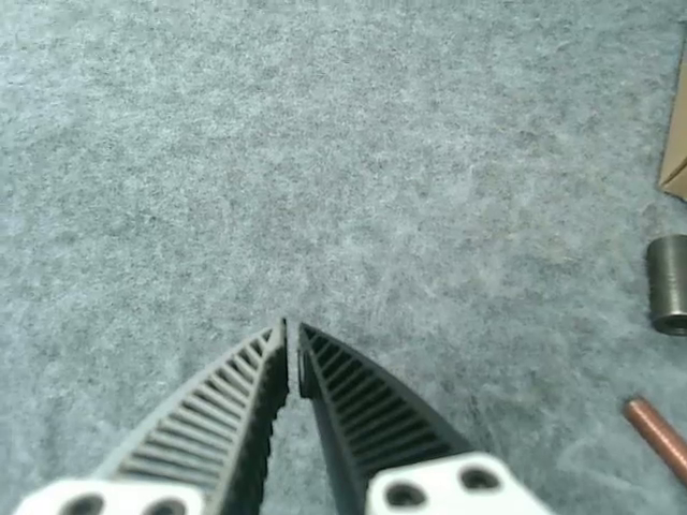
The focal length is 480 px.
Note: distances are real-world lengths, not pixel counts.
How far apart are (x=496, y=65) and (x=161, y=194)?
0.165 meters

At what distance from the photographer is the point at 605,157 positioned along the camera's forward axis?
0.682ft

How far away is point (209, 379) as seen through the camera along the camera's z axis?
0.103m

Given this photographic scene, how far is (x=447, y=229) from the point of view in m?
0.195

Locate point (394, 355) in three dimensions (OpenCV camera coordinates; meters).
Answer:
(0.019, 0.035, 0.174)

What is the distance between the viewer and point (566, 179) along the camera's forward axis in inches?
8.02

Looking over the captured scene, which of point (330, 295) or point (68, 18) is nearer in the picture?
point (330, 295)

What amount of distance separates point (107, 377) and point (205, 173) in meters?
0.090

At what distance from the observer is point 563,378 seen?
0.559 feet

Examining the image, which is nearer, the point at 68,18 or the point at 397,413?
the point at 397,413

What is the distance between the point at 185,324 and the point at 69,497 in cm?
11.3

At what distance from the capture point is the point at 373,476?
79mm

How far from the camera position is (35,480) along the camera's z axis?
15.8cm

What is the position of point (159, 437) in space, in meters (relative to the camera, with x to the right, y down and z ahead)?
(-0.033, 0.032, 0.087)

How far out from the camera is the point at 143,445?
85 mm

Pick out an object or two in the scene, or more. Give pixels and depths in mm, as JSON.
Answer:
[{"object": "bare copper bolt", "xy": [657, 429], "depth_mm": 158}, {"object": "loose dark sleeve", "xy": [670, 282], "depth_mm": 172}]

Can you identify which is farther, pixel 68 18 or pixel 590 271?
pixel 68 18

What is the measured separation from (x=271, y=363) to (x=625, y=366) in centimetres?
13.3
